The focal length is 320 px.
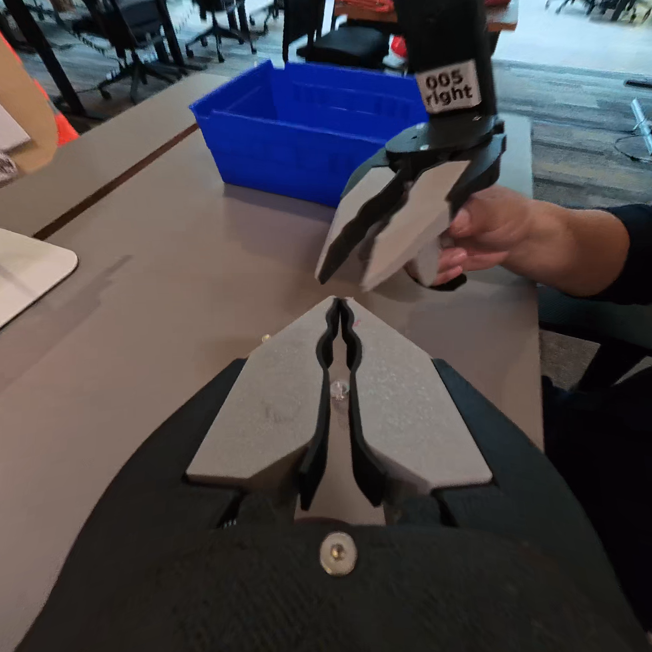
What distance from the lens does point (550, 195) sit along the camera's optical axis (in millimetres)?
1759

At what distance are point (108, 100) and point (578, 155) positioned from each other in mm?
3447

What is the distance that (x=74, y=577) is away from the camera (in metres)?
0.05

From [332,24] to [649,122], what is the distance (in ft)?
7.80

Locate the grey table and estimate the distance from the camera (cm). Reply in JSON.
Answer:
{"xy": [166, 319], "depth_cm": 33.7}

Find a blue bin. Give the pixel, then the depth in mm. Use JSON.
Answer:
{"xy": [290, 145], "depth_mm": 392}

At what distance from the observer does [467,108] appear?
0.711 ft

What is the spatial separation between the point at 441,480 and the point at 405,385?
0.089ft

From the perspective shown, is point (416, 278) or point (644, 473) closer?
point (416, 278)

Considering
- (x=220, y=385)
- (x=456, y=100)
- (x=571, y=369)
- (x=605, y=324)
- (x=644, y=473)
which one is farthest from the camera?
(x=571, y=369)

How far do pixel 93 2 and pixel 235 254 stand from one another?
10.111 ft

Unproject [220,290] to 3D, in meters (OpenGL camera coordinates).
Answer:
(-0.114, 0.039, -0.360)

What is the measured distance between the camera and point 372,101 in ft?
1.65

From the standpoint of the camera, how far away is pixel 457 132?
20.6 cm

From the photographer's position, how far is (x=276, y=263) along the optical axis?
0.38 meters

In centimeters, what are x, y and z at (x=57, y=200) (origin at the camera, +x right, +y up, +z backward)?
(-37.0, 17.4, -46.9)

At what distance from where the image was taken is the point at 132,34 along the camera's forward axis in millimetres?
2280

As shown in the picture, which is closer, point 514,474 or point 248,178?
point 514,474

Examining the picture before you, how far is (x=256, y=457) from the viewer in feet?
0.23
